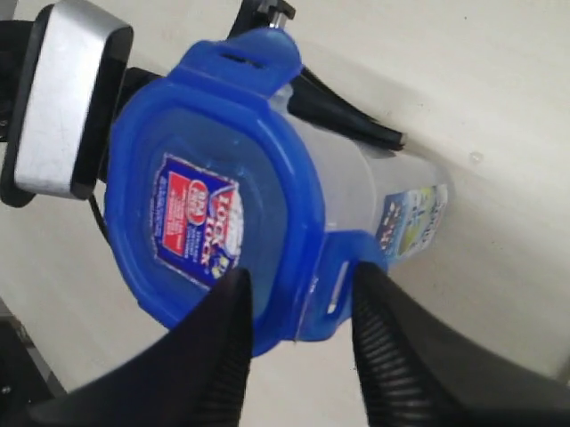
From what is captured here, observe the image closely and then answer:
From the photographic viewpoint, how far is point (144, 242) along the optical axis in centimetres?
15.0

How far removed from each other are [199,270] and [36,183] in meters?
0.09

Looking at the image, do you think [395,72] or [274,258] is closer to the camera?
[274,258]

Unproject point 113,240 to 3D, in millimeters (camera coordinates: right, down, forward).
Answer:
(-60, 16, 156)

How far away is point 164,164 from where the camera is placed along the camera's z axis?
13.9 centimetres

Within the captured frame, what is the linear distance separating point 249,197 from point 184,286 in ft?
0.14

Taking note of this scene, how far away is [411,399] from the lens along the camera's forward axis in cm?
6.5

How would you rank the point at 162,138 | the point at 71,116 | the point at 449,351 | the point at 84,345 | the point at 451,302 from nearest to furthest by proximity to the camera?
1. the point at 449,351
2. the point at 162,138
3. the point at 71,116
4. the point at 451,302
5. the point at 84,345

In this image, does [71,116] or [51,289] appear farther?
[51,289]

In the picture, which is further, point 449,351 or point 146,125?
point 146,125

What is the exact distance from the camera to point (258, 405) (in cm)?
32.9

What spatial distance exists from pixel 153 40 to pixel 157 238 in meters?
0.30

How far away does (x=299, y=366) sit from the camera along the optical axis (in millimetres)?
311

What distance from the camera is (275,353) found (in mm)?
322

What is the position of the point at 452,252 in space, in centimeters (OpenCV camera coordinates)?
(9.9, 3.3, 26.0)

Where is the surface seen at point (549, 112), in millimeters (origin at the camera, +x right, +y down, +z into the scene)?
(142, -44, 237)

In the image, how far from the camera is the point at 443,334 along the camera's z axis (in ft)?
0.26

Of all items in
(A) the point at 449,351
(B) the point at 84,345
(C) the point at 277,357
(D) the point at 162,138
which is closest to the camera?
(A) the point at 449,351

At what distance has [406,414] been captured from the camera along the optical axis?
2.72 inches

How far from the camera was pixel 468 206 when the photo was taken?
10.08 inches

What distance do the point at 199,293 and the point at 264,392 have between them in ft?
0.73

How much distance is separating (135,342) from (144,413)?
0.38 meters
